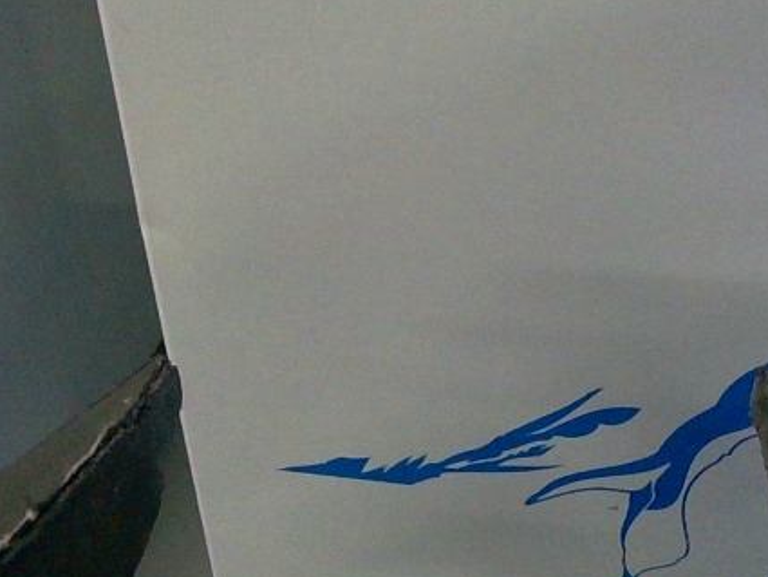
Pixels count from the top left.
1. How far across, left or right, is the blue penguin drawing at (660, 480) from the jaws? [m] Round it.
right by 0.07 m
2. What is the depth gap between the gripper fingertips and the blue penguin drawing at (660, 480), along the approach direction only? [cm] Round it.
approx. 7 cm
